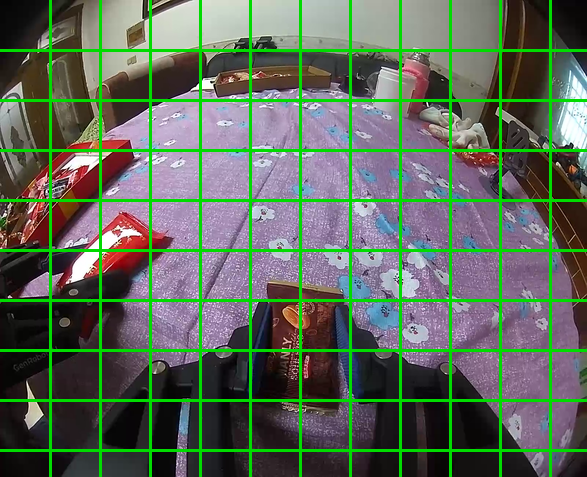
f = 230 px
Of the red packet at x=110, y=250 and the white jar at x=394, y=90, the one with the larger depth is the white jar.
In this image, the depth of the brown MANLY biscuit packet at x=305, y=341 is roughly eleven centimetres.
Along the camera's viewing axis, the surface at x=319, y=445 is eight centimetres out.
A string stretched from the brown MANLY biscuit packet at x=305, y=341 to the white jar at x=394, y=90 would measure forty-nine centimetres.
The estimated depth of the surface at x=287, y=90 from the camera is forty-five centimetres.
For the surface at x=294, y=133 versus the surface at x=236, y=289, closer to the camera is the surface at x=236, y=289.
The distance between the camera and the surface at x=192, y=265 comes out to fourteen centimetres.
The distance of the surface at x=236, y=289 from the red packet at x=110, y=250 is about ten centimetres.
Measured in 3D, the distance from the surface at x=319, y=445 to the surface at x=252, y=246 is thirteen centimetres.
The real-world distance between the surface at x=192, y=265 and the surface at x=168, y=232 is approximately four centimetres.
